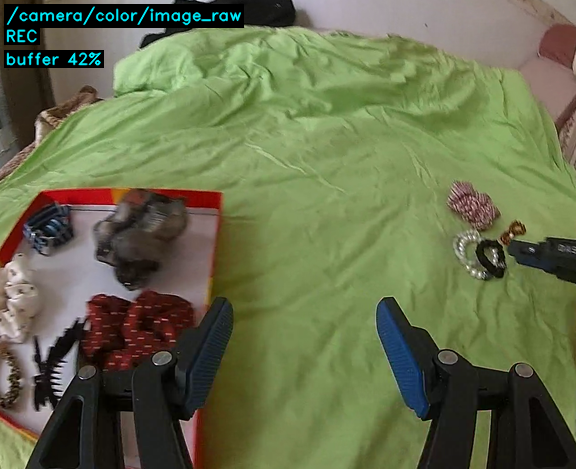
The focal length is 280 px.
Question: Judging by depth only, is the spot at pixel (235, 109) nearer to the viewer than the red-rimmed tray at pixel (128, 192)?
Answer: no

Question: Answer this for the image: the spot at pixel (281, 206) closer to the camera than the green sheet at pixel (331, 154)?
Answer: yes

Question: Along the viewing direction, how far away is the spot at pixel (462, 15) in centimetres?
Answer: approx. 53.3 centimetres

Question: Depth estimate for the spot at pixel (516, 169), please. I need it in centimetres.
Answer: approx. 40.4 centimetres

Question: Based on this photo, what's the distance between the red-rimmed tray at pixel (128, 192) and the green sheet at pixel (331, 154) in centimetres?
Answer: approx. 28.7 centimetres

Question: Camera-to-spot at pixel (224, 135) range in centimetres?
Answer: approx. 43.7 centimetres

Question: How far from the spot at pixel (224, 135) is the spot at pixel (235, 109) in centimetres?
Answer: approx. 8.0 centimetres

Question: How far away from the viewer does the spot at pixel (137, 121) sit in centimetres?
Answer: approx. 41.9 centimetres

